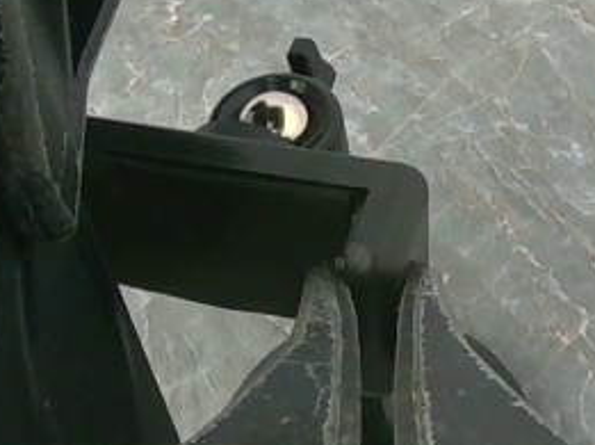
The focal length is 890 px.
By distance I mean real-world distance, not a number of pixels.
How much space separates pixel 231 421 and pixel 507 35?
0.38 meters

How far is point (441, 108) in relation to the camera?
1.353 ft

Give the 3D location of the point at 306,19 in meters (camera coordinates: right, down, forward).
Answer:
(0.006, -0.108, 0.473)

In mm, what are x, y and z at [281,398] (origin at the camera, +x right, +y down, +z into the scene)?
(-1, 18, 96)

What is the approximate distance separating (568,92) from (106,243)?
291 millimetres

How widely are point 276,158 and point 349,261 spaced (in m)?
0.03

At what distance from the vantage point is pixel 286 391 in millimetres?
97

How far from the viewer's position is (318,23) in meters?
0.47

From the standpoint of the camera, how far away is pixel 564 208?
36.2cm

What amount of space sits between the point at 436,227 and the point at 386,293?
0.793 ft

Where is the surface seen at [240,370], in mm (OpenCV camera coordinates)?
(-21, 56, 350)

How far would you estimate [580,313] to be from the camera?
0.33 m

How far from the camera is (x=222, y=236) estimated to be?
158 millimetres

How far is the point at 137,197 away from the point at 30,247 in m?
0.05

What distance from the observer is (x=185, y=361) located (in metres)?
0.36

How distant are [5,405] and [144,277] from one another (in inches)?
3.01

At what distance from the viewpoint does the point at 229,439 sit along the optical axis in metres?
0.09

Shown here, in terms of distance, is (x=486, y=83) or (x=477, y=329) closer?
(x=477, y=329)

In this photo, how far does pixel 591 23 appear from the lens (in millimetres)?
426
